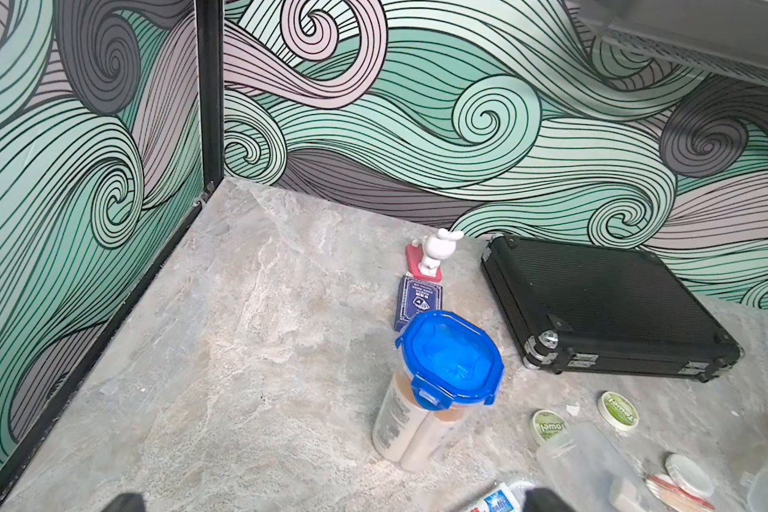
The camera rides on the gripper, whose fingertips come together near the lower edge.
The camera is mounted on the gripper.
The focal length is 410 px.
In the wrist view, the vertical jog that puts the tool tip in line with the toothpaste tube @ (x=494, y=511) is 282 millimeters down.
To be in line with the toothpaste tube @ (x=494, y=511), the fingertips should slide 155 millimeters right.
Along the gripper's pointing direction, the toothpaste tube @ (x=494, y=511) lies ahead of the fingertips by 191 millimeters.
